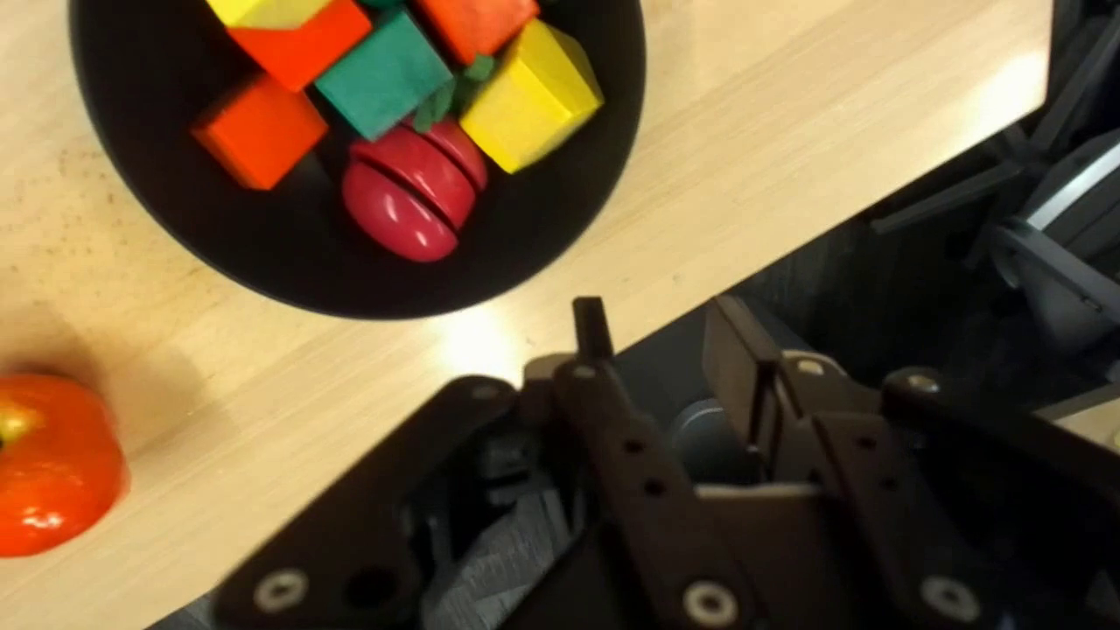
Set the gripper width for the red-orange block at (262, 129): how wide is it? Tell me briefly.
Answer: Probably around 3.7 centimetres.
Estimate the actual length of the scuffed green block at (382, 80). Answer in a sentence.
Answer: My estimate is 3.9 centimetres.
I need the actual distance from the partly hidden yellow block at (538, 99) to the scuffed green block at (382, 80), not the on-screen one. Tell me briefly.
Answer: 5.4 centimetres or so.
